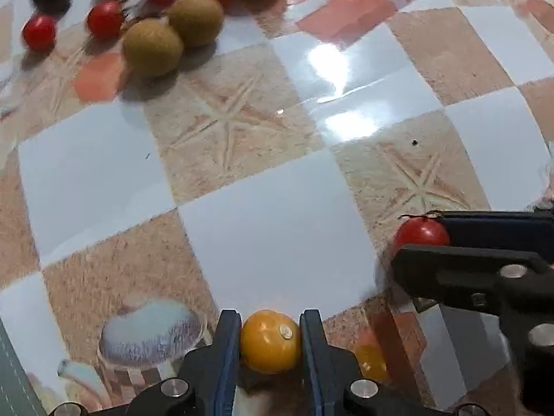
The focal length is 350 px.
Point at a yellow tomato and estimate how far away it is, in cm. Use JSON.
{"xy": [270, 340], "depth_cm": 10.9}
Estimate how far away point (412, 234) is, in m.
0.121
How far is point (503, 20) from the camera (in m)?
0.173
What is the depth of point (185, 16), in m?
0.129
